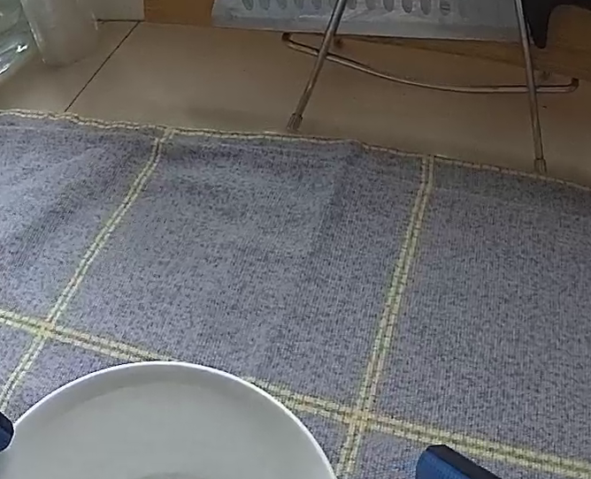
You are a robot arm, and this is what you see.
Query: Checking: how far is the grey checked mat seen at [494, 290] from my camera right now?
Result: ~296mm
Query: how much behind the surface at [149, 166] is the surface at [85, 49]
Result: ~97mm
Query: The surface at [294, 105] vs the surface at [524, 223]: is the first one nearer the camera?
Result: nope
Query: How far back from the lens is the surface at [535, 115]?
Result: ~339mm
